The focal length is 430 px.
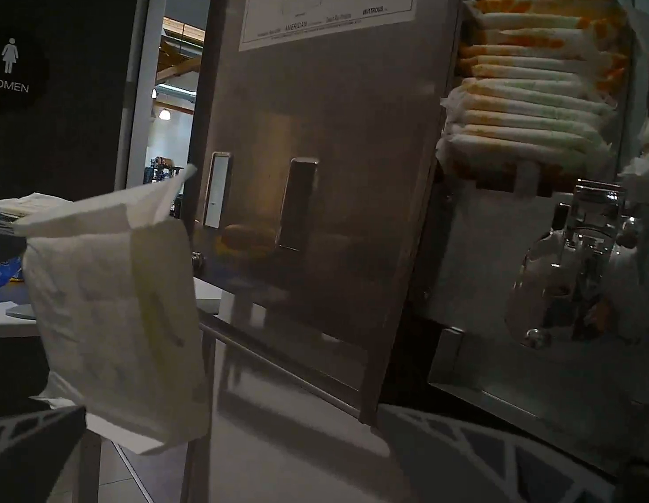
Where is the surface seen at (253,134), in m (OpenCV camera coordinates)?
(-0.071, -0.124, 0.455)

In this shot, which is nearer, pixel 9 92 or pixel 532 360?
pixel 532 360

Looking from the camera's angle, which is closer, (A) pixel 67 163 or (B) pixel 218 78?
(B) pixel 218 78

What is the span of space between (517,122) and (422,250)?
4.18 inches

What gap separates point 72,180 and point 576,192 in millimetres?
1733

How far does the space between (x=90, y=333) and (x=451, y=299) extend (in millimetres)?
240

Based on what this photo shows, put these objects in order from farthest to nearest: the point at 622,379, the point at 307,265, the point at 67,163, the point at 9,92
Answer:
the point at 67,163 → the point at 9,92 → the point at 307,265 → the point at 622,379

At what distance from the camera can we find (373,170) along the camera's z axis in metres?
0.364

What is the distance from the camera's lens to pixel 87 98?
154.0cm

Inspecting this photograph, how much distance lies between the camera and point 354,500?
0.402m

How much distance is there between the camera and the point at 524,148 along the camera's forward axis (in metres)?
0.274

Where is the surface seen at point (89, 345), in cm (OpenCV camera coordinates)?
(-10.2, 4.1, 17.2)

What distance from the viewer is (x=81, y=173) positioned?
1573 mm

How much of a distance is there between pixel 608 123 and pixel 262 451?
1.544 feet

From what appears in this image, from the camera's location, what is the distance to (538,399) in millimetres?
269

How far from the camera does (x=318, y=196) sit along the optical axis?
39.8cm

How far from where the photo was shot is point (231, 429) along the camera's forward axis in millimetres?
554

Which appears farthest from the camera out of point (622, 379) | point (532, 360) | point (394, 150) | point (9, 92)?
point (9, 92)

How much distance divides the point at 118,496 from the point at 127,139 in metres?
1.449

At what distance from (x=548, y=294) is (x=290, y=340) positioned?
0.284 meters

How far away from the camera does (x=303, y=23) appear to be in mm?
416

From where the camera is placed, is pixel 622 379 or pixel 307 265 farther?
pixel 307 265

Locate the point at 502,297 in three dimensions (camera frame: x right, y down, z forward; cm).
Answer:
(11.5, 2.9, 29.0)
